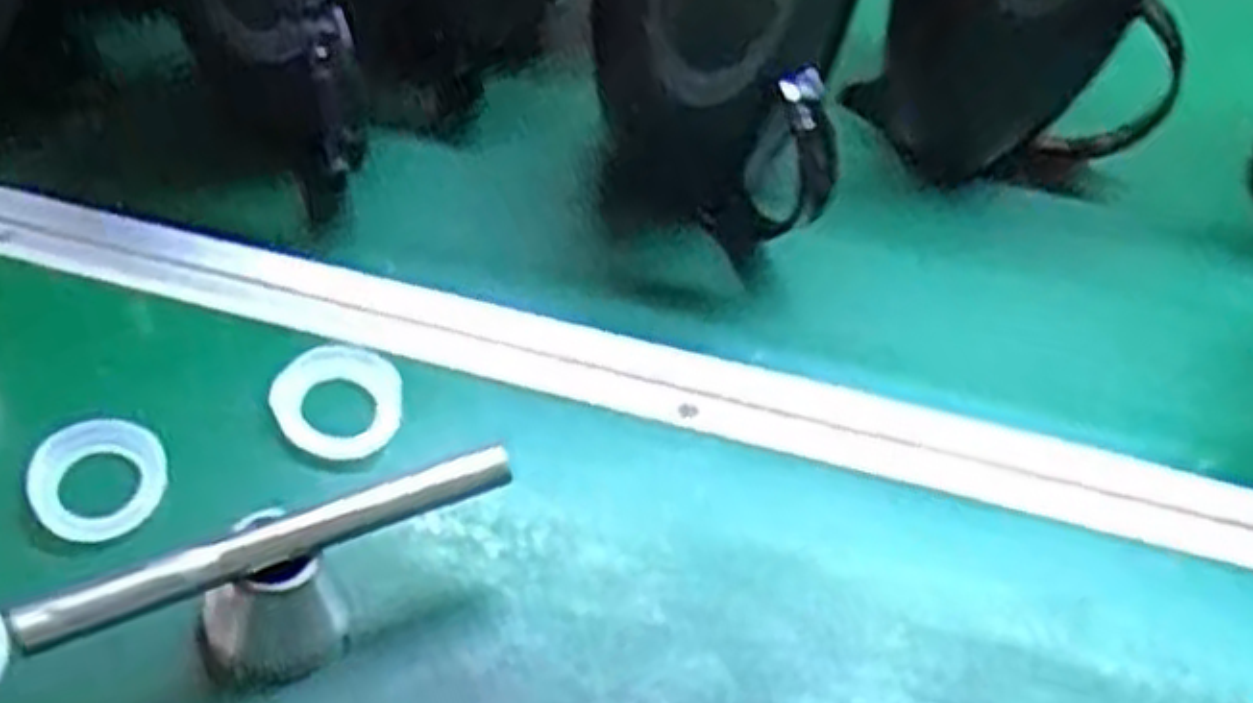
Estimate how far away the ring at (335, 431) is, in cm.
66.0
